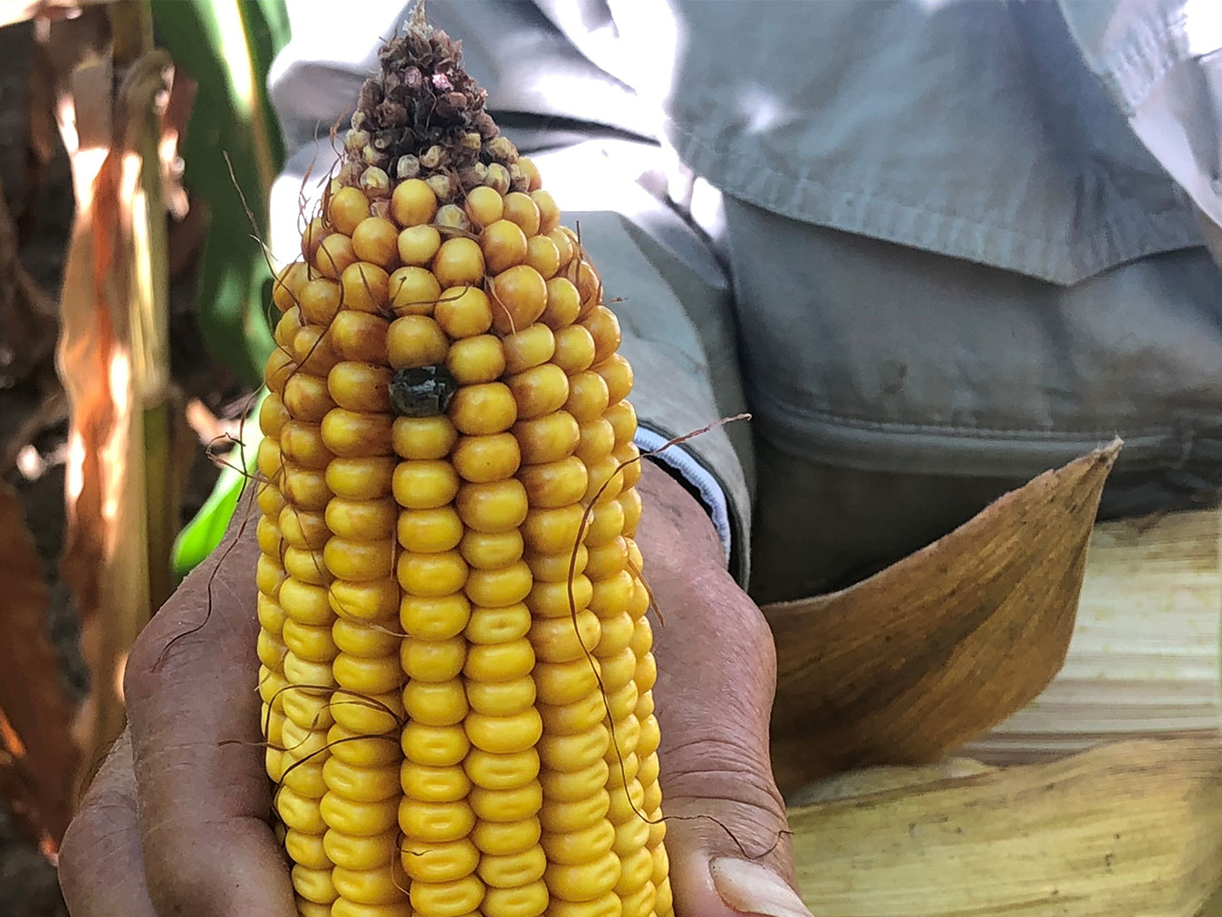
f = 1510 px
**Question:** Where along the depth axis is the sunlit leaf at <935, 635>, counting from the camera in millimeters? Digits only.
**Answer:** 245

